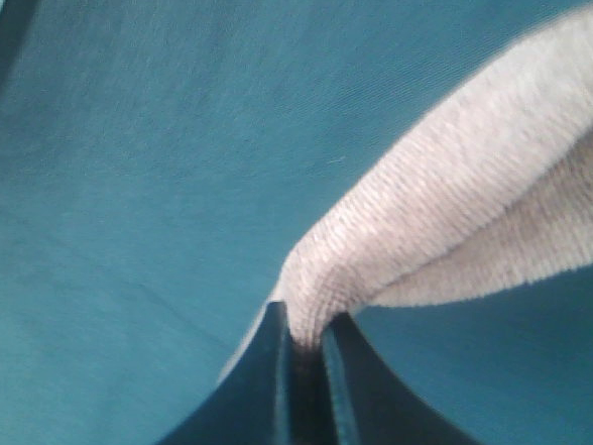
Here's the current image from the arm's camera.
Give me the range from the camera to point x=262, y=77.
A) 77.0 cm B) 38.5 cm
=> B) 38.5 cm
Which lies at a shorter distance from the camera: point x=148, y=128 or point x=434, y=312?
A) point x=148, y=128 B) point x=434, y=312
=> B) point x=434, y=312
Give me the range from the camera to point x=213, y=84.
A) 39.8 cm B) 19.9 cm
=> A) 39.8 cm
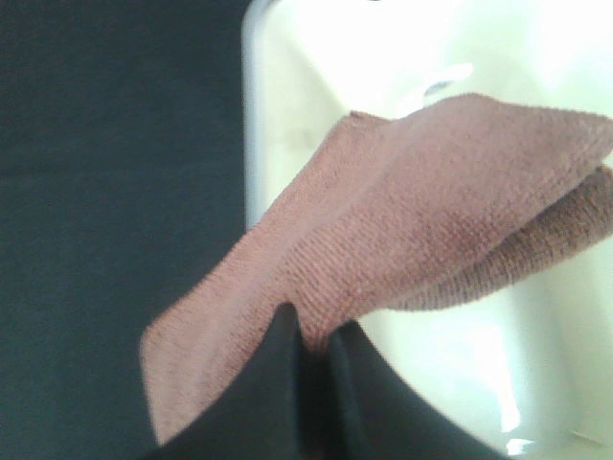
Give me the range from the camera to point x=124, y=64.
A) 58.5 cm B) 100.4 cm C) 34.1 cm D) 172.2 cm
=> A) 58.5 cm
Give me the range from the camera to point x=589, y=262.
A) 69.7 cm B) 45.5 cm
=> B) 45.5 cm
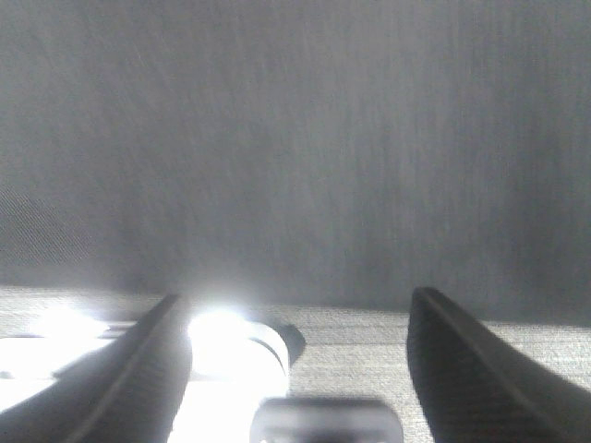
Give me the range from the camera to point x=479, y=35.
A) 16.0 cm B) 32.8 cm
=> B) 32.8 cm
Give me the range from the camera to the bright white glare at x=217, y=341.
A) 51.0 cm B) 35.7 cm C) 17.4 cm D) 24.9 cm
=> A) 51.0 cm
